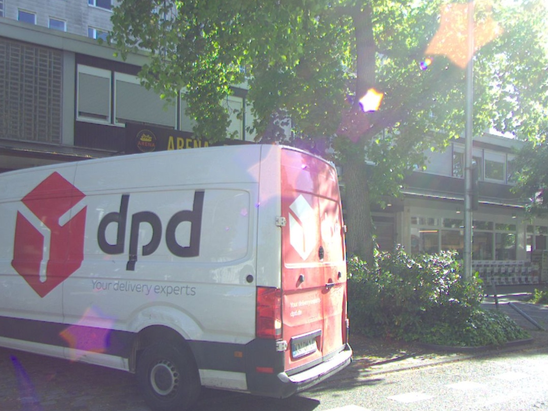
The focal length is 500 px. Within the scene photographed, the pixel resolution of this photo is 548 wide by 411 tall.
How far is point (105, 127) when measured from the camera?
14.3m

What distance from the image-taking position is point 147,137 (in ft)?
42.1

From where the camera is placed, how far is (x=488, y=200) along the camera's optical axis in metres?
22.8

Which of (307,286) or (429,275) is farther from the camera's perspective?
(429,275)

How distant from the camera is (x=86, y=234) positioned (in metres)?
5.22

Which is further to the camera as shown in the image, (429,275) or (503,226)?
(503,226)

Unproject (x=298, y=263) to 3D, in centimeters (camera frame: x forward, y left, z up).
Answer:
(465, -21, -51)

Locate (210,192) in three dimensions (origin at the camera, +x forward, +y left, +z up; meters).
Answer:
(4.60, 0.60, 0.12)

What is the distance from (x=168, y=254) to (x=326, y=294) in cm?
171

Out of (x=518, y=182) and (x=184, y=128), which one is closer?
(x=184, y=128)

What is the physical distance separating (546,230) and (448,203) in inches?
384

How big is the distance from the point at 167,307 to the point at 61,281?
1.55 metres

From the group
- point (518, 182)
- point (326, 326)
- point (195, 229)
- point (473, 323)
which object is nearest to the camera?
point (195, 229)

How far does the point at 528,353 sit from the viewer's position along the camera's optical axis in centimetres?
800

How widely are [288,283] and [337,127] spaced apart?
6900 millimetres

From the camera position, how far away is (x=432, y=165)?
24.1 metres

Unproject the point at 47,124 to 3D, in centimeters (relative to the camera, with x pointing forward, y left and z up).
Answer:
(1325, 623, 215)

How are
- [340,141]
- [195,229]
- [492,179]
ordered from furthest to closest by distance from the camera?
[492,179], [340,141], [195,229]

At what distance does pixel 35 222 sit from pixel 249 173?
2.91m

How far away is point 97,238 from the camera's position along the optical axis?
5.20m

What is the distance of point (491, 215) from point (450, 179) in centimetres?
374

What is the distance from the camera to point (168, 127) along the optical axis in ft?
43.5

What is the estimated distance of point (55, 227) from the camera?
546 cm
